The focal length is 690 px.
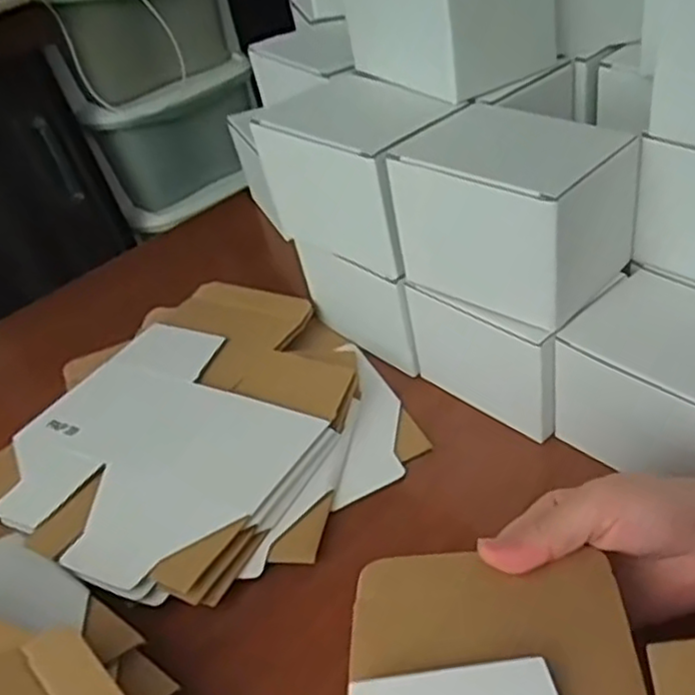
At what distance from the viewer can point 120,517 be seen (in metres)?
0.423

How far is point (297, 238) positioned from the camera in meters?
0.534

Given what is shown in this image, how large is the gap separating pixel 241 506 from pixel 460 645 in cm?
18.7

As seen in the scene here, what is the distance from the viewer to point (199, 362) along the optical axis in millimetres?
533

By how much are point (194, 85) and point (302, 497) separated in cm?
94.9

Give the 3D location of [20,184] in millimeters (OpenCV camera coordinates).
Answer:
(-465, -228, 1229)

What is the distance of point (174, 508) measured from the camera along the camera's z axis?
0.419 m

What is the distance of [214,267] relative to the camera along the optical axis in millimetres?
640

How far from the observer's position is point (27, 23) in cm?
114.7

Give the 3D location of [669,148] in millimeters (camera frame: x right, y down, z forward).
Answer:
(180, -110, 372)

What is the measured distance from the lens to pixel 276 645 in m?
0.363

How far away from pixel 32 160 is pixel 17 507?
0.889m

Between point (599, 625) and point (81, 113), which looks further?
point (81, 113)

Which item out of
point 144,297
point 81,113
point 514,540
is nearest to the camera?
point 514,540

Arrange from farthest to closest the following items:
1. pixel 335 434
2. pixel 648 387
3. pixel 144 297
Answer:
pixel 144 297 → pixel 335 434 → pixel 648 387

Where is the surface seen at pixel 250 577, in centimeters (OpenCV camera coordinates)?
(-5.1, 13.1, 39.6)

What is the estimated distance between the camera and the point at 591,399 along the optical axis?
1.265 feet

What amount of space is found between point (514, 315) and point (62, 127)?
3.355 ft

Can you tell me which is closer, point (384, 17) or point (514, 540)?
point (514, 540)

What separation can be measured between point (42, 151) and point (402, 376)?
914 mm

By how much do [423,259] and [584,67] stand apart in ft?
0.630

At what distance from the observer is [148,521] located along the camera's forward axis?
41.6cm

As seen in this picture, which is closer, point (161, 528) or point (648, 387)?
point (648, 387)
